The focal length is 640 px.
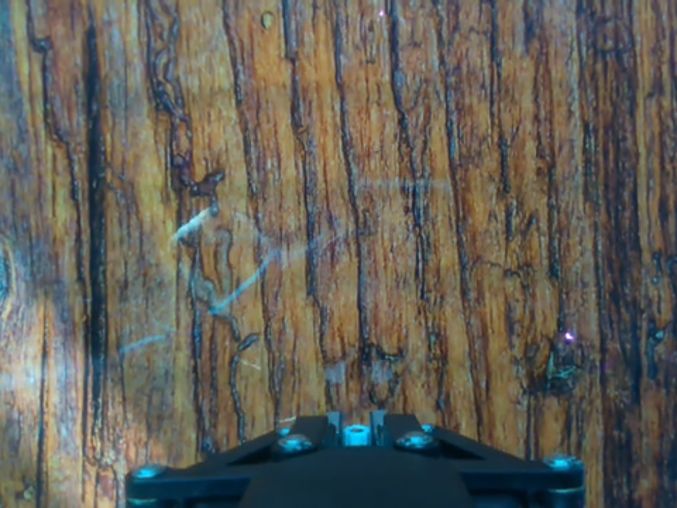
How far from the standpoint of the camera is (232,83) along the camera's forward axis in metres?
0.268

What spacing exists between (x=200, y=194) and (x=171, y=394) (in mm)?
88

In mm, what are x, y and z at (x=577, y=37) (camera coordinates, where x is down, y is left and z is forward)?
(-90, -99, 261)

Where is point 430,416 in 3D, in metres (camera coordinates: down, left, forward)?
(0.071, -0.040, 0.276)

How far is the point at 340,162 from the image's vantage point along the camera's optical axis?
27.0cm

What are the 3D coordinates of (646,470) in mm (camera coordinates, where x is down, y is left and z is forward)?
(95, -135, 276)

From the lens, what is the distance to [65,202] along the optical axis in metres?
0.277

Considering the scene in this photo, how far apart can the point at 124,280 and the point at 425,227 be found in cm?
13.0

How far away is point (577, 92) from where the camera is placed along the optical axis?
10.35 inches

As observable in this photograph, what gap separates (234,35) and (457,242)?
0.127 m

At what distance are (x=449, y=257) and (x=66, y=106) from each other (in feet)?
0.567

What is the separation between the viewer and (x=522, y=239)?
0.884 ft

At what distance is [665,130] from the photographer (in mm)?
263

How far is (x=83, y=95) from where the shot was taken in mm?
272

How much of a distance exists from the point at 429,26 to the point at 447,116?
0.038 metres

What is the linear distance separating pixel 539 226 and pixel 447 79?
0.073 metres

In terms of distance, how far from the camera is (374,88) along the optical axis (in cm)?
26.6

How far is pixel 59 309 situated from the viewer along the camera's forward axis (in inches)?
11.09
